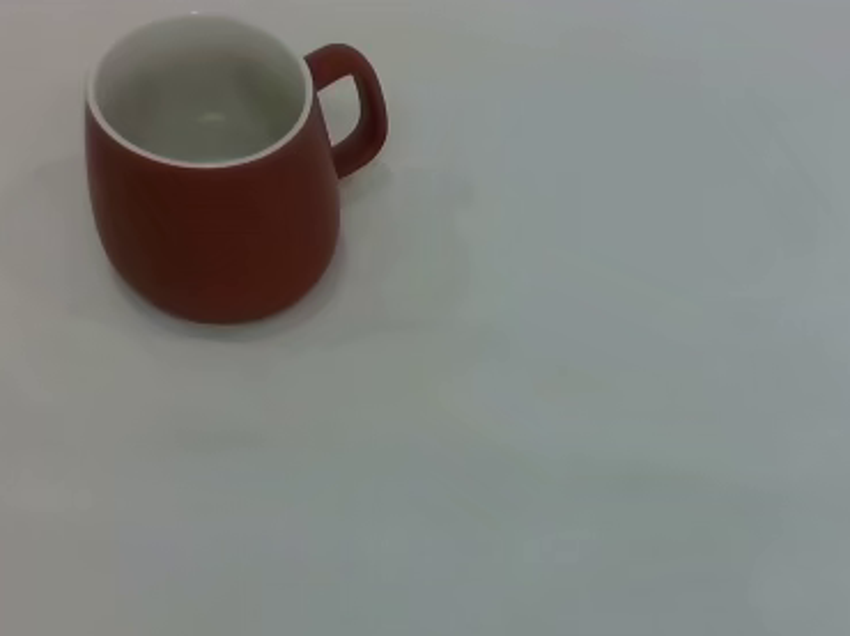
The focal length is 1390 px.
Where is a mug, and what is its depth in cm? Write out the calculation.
Location: (217, 168)
Edge pixels: (188, 317), (256, 28)
Apparent size = √((256 − 188)² + (317 − 28)²) = 297 px
True size ≈ 11.2 cm
Depth = focal length × true size ÷ apparent size = 1390 × 11.2 ÷ 297 = 52.4 cm
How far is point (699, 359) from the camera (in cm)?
55.9
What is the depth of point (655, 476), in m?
0.530
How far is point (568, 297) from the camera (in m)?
0.567
